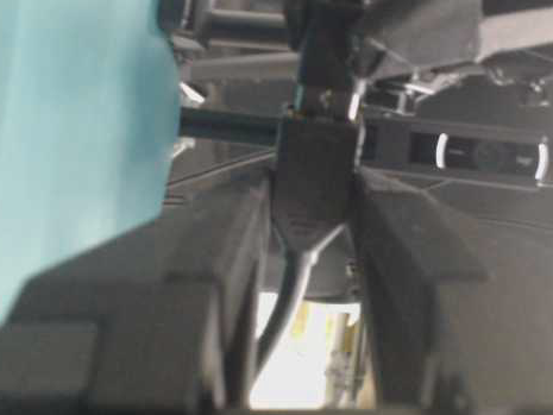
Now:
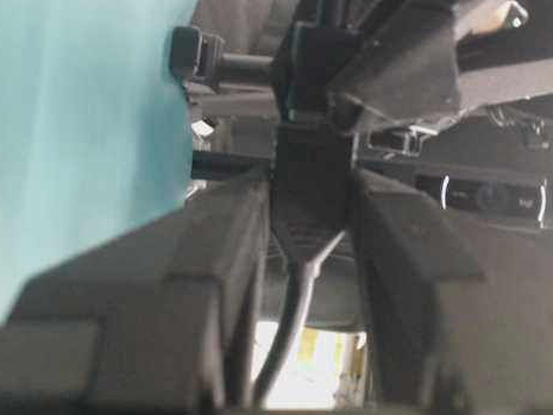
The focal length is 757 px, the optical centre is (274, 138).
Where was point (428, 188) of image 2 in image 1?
[424, 148]
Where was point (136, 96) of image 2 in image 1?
[120, 50]
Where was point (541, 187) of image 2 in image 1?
[540, 145]
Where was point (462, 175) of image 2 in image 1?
[459, 133]
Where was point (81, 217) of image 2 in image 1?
[62, 173]
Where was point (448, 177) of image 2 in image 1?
[445, 135]
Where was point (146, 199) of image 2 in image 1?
[132, 160]
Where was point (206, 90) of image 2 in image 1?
[195, 47]
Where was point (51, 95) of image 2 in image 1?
[29, 44]
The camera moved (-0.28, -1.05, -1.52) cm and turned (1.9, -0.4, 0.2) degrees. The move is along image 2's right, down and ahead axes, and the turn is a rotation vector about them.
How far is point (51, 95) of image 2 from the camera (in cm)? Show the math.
In image 1: (29, 44)
Lens distortion: small
Corrected for the turn = (29, 44) rotated by (-1.9, 0.4, -0.2) degrees = (35, 70)
Parallax in y = 70 - 95 = -25 px
Pixels from centre = 70 - 138 = -68 px
Depth = (focal length * move down - pixels from centre * move ahead) / parallax = (757 * (-1.05) - (-68) * (-1.52)) / (-25) = (-794.85 - 103.36) / (-25) = -898.21 / (-25) = 35.9 cm
